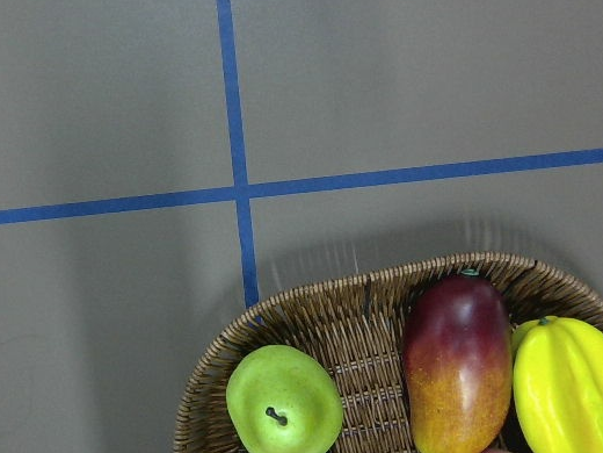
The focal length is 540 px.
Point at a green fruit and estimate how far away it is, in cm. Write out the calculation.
Pixel: (283, 403)
Edges: (234, 428), (333, 383)
Apparent size = sqrt((333 - 234)^2 + (428 - 383)^2) = 109 px
Real size: about 6.9 cm
Depth = focal length * real size / apparent size = 540 * 6.9 / 109 = 34.2 cm
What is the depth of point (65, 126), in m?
0.40
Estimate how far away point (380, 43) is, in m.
0.39
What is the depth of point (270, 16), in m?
0.39
